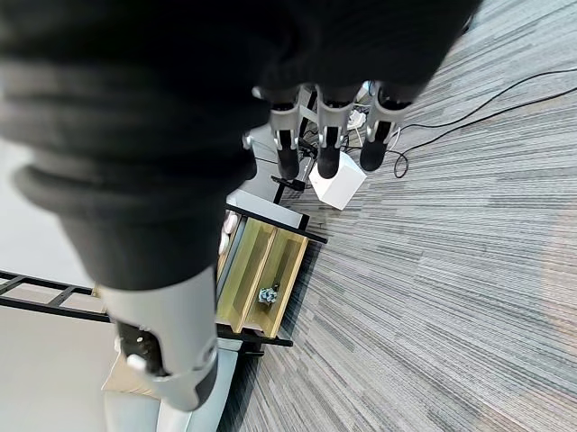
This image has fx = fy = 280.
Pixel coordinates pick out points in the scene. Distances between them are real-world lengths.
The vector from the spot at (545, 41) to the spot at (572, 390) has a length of 87.0cm.
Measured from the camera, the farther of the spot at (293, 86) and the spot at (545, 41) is the spot at (545, 41).
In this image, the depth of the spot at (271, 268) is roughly 157.2cm.
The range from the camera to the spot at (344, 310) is 112.6cm.
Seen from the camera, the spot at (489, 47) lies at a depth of 92.5cm.
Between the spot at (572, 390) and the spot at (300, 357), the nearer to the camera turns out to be the spot at (572, 390).
